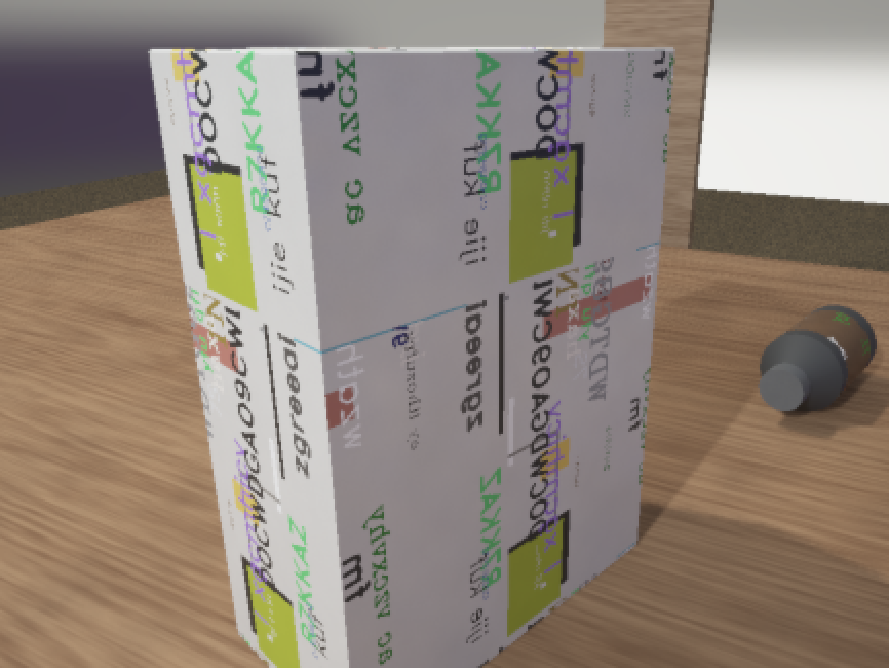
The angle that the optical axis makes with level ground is 22°.
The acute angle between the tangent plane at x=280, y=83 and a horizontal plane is 90°.
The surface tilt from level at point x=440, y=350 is 90°.
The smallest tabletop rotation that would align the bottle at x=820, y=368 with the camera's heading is 45°.
